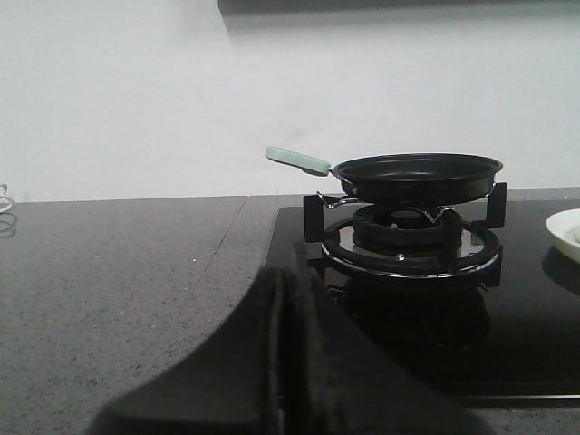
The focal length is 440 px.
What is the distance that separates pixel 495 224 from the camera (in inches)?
19.17

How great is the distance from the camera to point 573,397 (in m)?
0.244

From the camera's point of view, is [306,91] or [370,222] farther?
[306,91]

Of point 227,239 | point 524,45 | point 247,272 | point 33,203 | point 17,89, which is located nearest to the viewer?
point 247,272

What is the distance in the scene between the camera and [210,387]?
64 mm

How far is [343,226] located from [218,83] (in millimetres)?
337

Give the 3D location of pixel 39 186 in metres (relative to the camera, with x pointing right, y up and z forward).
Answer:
(-0.430, 0.019, 0.767)

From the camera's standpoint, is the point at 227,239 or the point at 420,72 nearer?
the point at 227,239

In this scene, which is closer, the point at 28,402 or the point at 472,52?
the point at 28,402

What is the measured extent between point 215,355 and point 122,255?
1.529 feet

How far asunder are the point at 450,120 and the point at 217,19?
1.297 feet

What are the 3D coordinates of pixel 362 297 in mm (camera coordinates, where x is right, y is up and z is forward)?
(60, -83, 367)

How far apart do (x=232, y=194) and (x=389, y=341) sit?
1.629 ft

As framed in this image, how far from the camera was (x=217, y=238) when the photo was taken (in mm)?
541

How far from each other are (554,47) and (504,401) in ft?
2.007

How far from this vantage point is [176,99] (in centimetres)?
71.8

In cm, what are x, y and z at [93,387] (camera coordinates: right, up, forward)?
(-12.2, -11.7, 27.7)

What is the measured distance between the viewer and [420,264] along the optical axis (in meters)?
0.400

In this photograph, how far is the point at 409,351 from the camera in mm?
292

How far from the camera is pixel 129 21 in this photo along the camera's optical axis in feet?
2.252

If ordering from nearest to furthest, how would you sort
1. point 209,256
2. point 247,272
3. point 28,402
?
point 28,402 → point 247,272 → point 209,256

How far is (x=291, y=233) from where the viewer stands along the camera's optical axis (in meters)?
0.542

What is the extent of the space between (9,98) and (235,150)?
1.221ft
